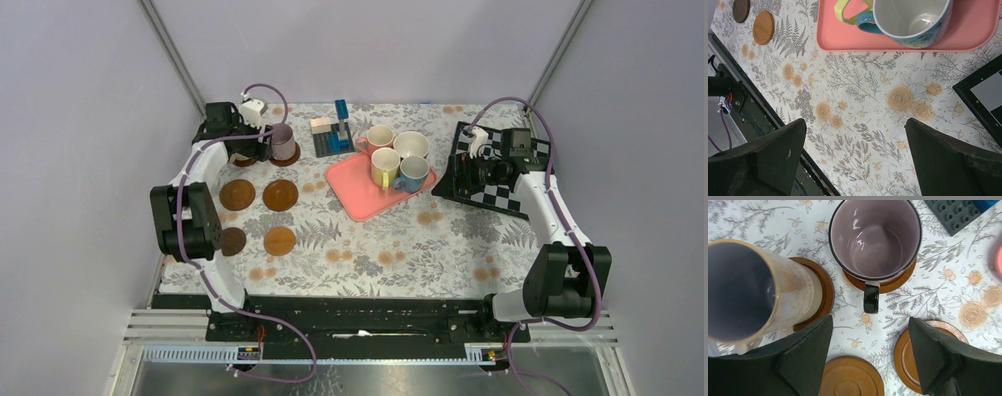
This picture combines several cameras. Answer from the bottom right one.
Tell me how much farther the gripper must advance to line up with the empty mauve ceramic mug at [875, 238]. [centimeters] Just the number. 14.2
